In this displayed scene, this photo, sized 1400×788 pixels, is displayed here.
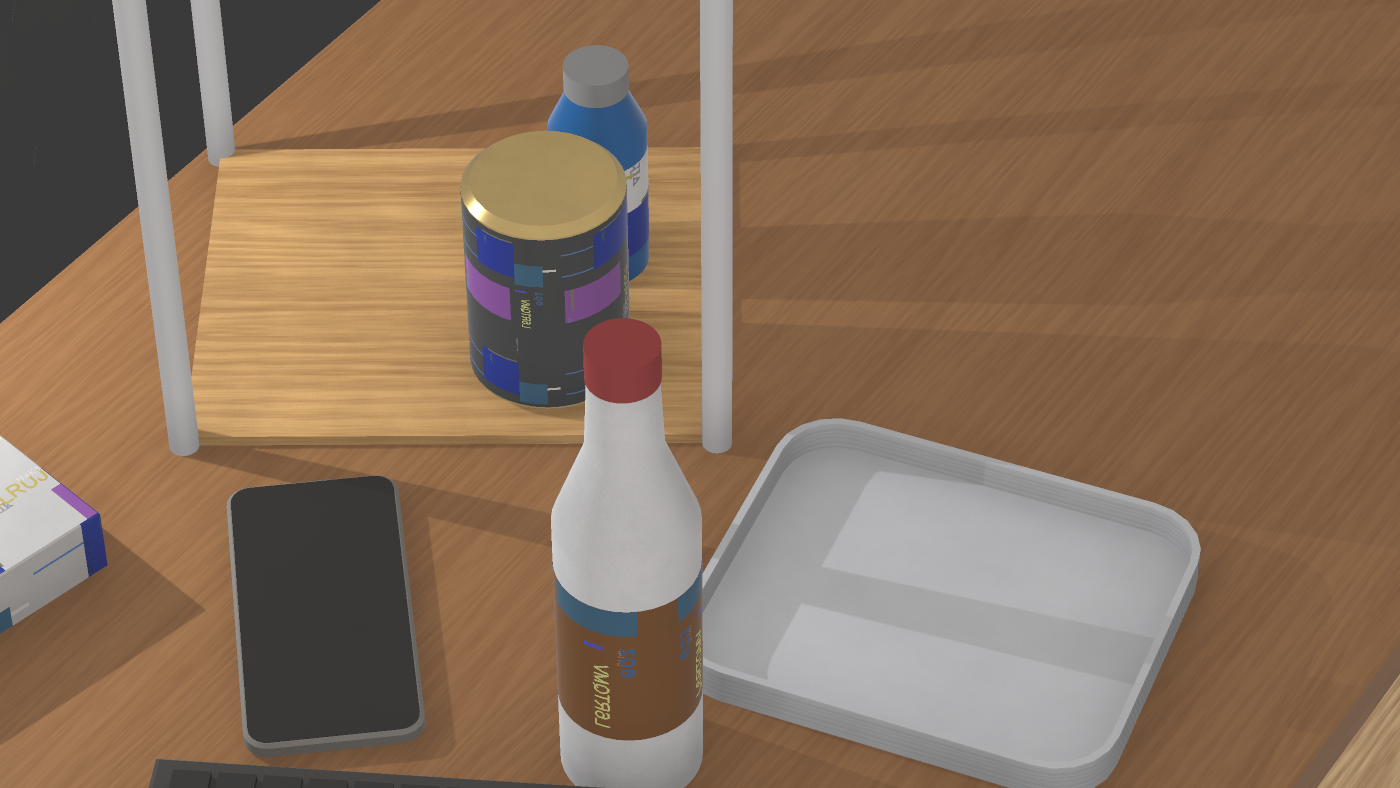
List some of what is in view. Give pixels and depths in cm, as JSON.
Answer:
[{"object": "tray", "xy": [945, 605], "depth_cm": 176.7}, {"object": "bottle", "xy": [627, 580], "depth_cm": 159.6}]

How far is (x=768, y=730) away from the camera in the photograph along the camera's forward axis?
1717 mm

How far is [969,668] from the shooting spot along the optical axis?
5.705 ft

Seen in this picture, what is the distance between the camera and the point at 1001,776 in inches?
66.54

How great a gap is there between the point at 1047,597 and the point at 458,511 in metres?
0.266

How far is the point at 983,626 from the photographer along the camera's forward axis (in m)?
1.757

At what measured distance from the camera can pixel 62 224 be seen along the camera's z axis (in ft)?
7.612

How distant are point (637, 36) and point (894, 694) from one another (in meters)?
0.473

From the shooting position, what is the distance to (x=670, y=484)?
158.9cm

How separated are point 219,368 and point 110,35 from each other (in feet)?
1.532

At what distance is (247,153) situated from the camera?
199.2cm

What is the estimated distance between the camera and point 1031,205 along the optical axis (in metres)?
1.968

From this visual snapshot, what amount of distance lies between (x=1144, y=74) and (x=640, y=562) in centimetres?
56.2

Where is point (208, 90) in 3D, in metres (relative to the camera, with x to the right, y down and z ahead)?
(-0.237, -0.146, 1.960)

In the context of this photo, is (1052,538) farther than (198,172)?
No

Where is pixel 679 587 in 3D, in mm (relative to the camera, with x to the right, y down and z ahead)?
(-8, 77, 1611)

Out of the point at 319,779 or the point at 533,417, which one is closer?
the point at 319,779

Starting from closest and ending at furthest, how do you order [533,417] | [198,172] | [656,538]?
[656,538], [533,417], [198,172]
